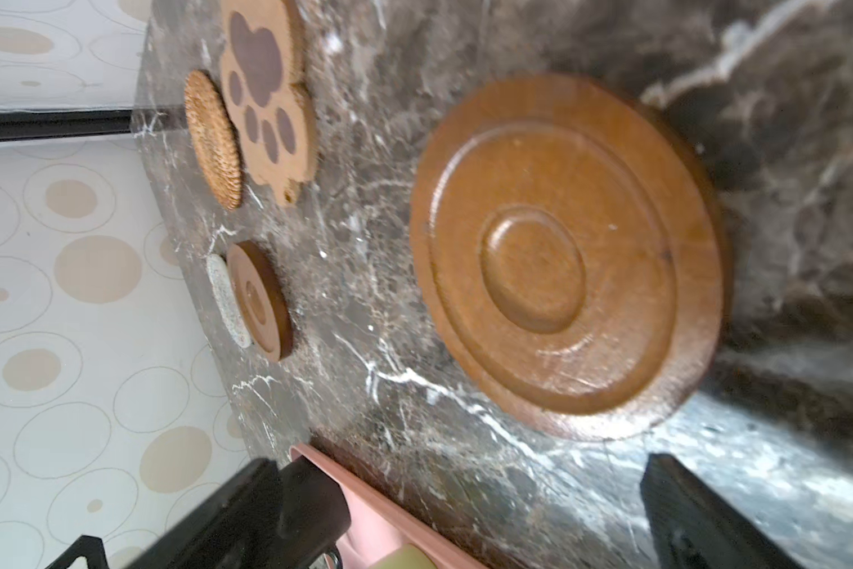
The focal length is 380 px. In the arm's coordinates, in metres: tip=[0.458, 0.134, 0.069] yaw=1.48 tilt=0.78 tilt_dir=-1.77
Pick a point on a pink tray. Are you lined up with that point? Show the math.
Pink tray: at (371, 539)
Going straight down, the gripper lands at: (560, 381)
Gap right in the image ≈ -0.159 m
Gap up in the image ≈ -0.248 m
Image right, in the arm's axes = (cos(yaw), sin(yaw)) = (cos(1.48), sin(1.48)) = (0.091, 0.996)
Image up, in the arm's axes = (-sin(yaw), cos(yaw)) = (-0.996, 0.091)
Move = gap right · image right + gap up · image up = -0.159 · (0.091, 0.996) + (-0.248) · (-0.996, 0.091) = (0.233, -0.181) m
New position = tip + move = (0.458, 0.134) + (0.233, -0.181) = (0.691, -0.047) m
Length of the move = √(0.233² + (-0.181)²) = 0.295 m
Lined up (within 0.02 m)? 0.295 ≥ 0.02, so no
